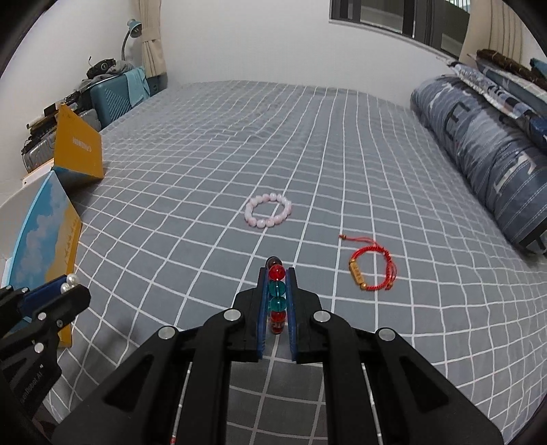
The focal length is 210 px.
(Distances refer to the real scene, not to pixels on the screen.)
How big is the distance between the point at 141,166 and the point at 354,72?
0.97m

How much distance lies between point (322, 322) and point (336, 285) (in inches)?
6.08

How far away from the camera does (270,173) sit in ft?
1.28

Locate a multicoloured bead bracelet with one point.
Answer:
(276,291)

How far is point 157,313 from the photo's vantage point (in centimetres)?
17.9

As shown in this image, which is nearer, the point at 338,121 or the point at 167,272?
the point at 167,272

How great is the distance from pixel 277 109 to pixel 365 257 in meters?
0.67

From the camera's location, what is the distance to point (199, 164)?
1.345 feet

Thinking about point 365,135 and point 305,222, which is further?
point 365,135

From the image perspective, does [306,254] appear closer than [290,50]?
Yes

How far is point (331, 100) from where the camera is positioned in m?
0.77

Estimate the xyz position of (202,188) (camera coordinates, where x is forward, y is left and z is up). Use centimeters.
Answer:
(34.3, 13.2, 5.9)

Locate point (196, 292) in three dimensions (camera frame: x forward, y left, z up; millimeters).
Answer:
(203, 88, -73)

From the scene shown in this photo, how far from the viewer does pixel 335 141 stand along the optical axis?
0.54 meters

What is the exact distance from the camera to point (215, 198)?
12.77 inches

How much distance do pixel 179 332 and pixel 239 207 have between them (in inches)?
10.04

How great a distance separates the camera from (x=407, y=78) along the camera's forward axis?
2.295 feet

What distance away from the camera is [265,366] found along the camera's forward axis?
15.5cm
